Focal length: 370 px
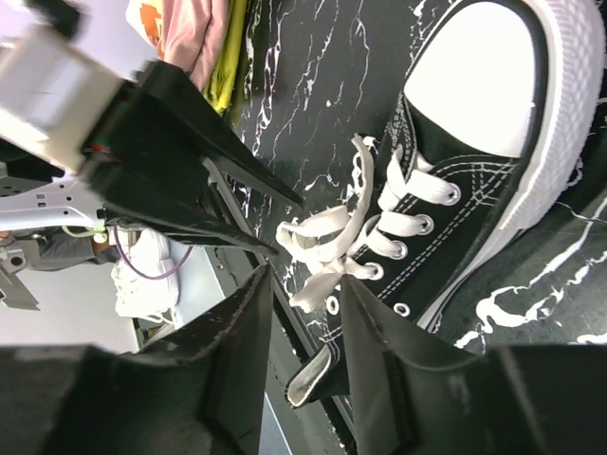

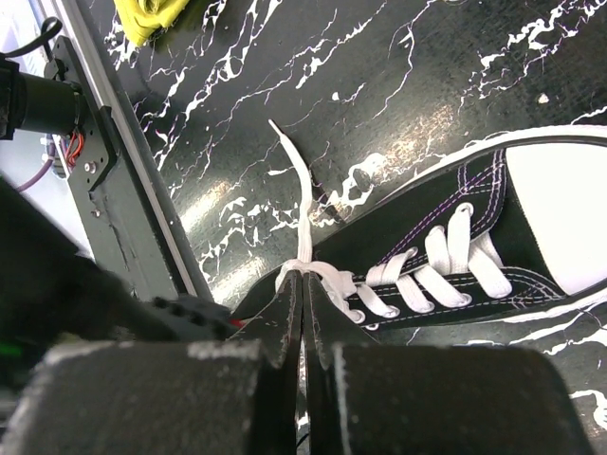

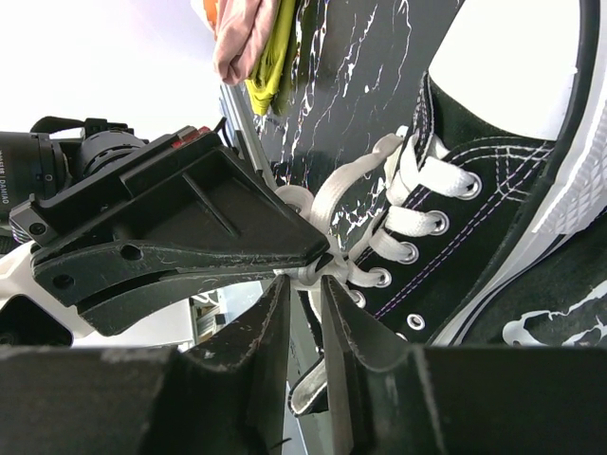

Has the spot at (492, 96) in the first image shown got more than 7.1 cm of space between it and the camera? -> yes
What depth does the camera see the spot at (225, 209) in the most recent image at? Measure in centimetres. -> Maybe 16.7 cm.
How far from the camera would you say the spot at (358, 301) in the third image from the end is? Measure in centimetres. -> Its depth is about 10.7 cm.
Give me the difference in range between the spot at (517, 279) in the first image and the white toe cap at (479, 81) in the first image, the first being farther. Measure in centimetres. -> That's about 4.4 cm.
